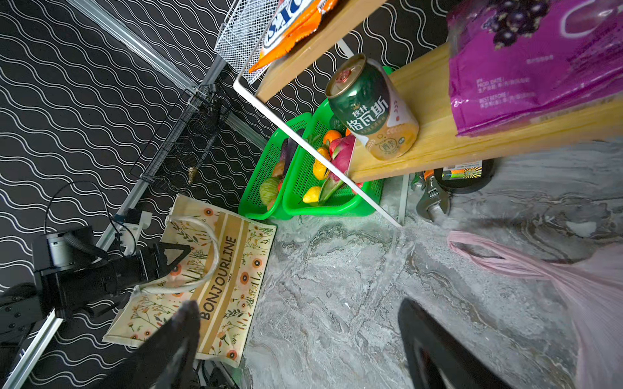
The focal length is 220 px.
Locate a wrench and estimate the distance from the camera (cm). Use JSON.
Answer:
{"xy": [433, 198], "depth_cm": 37.7}

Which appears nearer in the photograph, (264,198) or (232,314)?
(232,314)

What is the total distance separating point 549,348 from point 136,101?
3.375 ft

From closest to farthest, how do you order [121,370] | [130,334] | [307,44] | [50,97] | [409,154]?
1. [121,370]
2. [307,44]
3. [409,154]
4. [130,334]
5. [50,97]

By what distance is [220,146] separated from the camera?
88.7cm

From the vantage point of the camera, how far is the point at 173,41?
0.695 meters

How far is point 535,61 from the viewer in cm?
16.0

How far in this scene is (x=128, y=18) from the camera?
0.672 m

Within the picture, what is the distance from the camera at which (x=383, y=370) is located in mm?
322

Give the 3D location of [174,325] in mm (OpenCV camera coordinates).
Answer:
(-45, 46, 78)

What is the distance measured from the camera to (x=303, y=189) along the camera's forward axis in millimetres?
606

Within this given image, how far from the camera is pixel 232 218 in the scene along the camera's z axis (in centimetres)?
66.4

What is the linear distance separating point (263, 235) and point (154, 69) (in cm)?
66.5

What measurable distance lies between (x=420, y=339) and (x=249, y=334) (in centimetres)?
61.0

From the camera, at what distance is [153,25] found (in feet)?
2.181

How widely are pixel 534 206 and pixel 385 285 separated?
0.228 m

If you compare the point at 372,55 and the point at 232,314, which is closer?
the point at 372,55

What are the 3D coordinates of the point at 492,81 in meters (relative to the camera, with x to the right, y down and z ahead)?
(0.149, -0.078, 0.168)
